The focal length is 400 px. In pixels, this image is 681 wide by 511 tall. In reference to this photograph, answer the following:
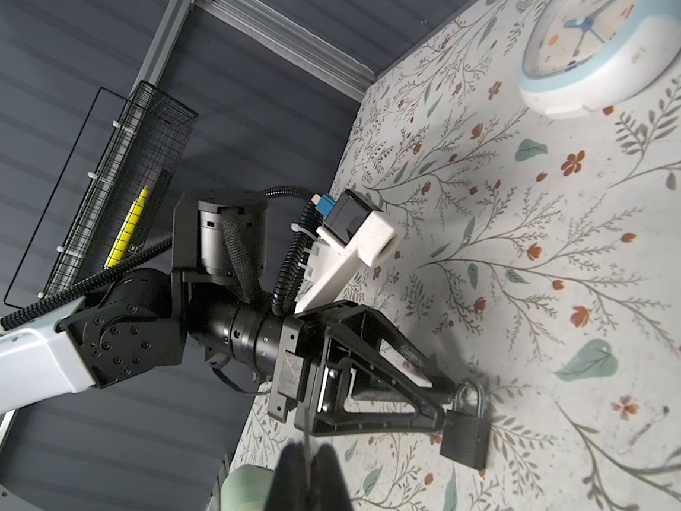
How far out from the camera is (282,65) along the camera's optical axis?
76.2cm

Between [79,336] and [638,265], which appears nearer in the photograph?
[638,265]

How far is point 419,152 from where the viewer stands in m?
0.483

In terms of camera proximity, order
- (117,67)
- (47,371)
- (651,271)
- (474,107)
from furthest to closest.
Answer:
(117,67) → (474,107) → (47,371) → (651,271)

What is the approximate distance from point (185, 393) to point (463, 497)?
1.962 ft

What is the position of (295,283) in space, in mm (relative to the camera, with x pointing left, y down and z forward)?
(35, 19, 294)

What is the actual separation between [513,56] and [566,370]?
27.8 cm

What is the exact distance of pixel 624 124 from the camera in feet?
0.835

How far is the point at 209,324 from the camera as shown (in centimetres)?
30.8

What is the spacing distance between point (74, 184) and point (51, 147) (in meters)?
0.066

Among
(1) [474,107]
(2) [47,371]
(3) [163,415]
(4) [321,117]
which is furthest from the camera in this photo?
(4) [321,117]

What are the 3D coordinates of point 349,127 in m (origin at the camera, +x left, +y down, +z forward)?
(-0.014, -0.248, 0.820)

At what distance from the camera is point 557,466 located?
8.70 inches

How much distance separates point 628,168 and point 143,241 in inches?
22.36

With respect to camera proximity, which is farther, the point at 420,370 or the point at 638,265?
the point at 420,370

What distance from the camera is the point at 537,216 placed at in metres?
0.290

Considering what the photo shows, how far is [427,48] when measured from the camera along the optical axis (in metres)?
0.570

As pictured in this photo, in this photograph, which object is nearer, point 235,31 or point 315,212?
point 315,212

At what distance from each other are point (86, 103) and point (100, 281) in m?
0.471

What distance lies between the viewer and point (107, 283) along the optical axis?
0.326m

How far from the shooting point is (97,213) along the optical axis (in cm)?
63.5

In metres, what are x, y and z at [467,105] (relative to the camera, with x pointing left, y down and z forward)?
(-0.130, -0.148, 0.423)

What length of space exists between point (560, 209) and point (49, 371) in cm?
37.4
